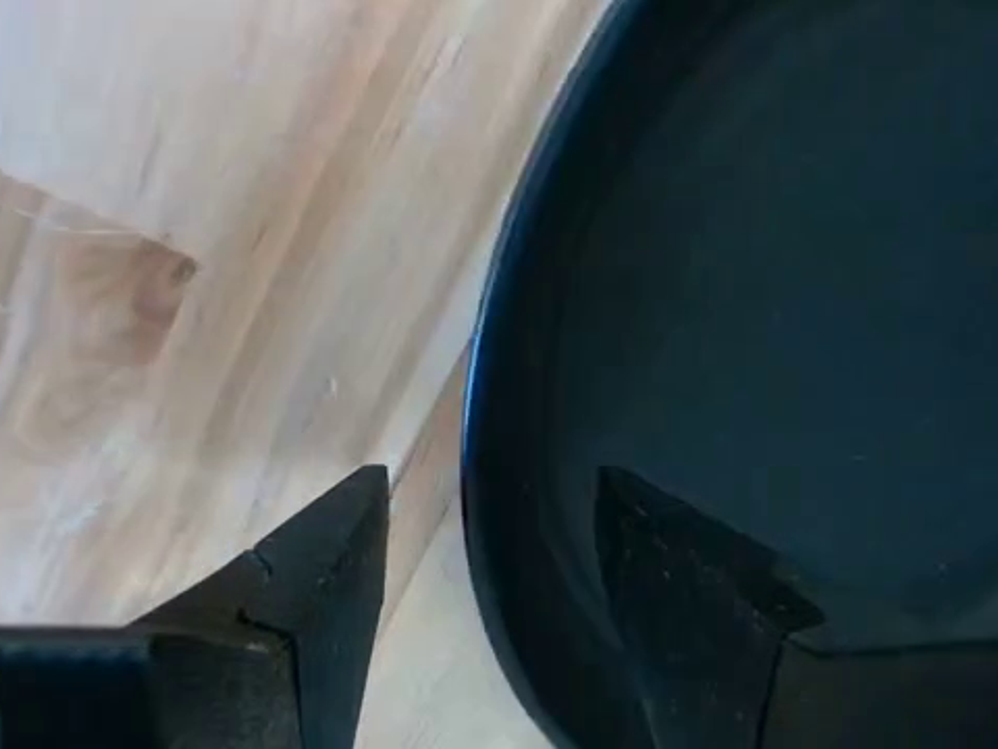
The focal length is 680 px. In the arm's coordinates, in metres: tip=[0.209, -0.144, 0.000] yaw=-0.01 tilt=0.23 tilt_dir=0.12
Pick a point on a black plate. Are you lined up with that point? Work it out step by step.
Black plate: pixel (793, 304)
Spot straight below the gripper: (483, 470)
Error right in the picture ~ 0.058 m
Error up in the picture ~ 0.028 m
Picture right, in the arm's axes = (cos(yaw), sin(yaw)) = (cos(-0.01), sin(-0.01)) = (1.000, -0.010)
Picture up, in the arm's axes = (-sin(yaw), cos(yaw)) = (0.010, 1.000)
Move = error right * picture right + error up * picture up = 0.058 * (1.000, -0.010) + 0.028 * (0.010, 1.000) = (0.058, 0.027) m
Target = tip + move = (0.209, -0.144) + (0.058, 0.027) = (0.267, -0.117) m
Distance to move = sqrt(0.058**2 + 0.027**2) = 0.064 m
Lined up (within 0.02 m)? 0.064 >= 0.02, so no
